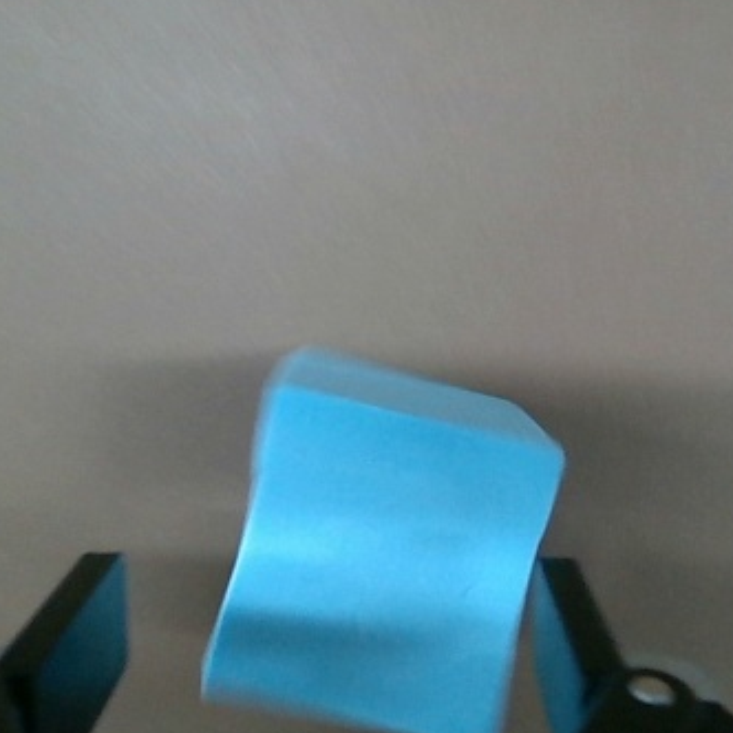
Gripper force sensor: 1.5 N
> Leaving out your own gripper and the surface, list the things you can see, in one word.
Block
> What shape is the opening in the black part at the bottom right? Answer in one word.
Round
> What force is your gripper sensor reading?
1.5 N
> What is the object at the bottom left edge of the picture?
Your gripper's finger
> How far into the scene is the blue block at (380, 553), counting from the camera?
6.2 in
> The blue block at (380, 553) relative to the end effector axis, up/down, as seen from the wrist camera?
up: 0.4 in
